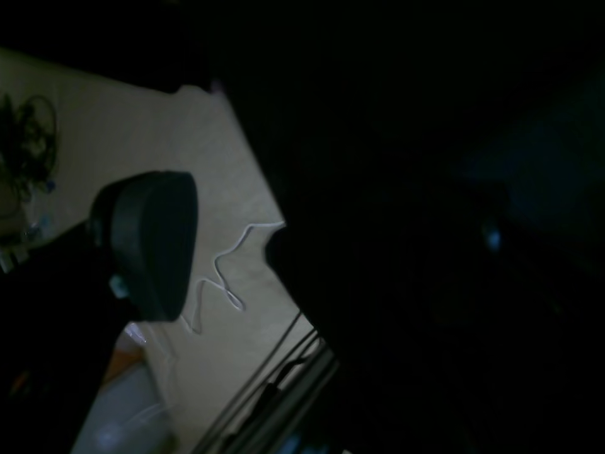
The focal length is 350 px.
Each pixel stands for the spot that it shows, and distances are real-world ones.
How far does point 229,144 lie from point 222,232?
1.038 feet

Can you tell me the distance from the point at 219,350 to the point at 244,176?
740 millimetres

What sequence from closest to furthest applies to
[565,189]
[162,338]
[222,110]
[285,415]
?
1. [565,189]
2. [285,415]
3. [222,110]
4. [162,338]

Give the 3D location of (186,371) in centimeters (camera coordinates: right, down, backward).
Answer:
(-52.4, 64.7, -154.8)

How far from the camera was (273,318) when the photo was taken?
123.8cm

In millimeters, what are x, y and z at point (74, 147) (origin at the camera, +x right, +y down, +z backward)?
(-1027, -356, -1547)

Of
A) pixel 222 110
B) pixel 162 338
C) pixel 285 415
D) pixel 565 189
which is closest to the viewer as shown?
pixel 565 189

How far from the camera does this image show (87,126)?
1475 millimetres

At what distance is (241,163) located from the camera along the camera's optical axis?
1.14 m

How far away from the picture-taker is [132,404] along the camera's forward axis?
1631mm

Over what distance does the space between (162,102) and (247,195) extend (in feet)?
1.56

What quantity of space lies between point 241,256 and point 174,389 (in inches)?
33.67

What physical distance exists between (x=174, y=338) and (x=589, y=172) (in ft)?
5.37

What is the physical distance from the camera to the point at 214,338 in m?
1.41

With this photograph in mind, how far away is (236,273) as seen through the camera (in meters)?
1.27

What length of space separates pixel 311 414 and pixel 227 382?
1292 millimetres

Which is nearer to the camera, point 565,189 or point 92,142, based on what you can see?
point 565,189

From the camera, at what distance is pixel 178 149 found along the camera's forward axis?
125.3cm

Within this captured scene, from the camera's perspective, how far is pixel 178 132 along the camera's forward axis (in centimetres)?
123.5

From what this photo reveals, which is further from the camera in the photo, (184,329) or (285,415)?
(184,329)

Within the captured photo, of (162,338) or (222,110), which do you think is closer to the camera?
(222,110)

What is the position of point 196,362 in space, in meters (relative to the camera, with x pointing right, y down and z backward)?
(-0.462, 0.592, -1.503)

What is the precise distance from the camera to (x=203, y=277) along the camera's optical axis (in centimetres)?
135.6
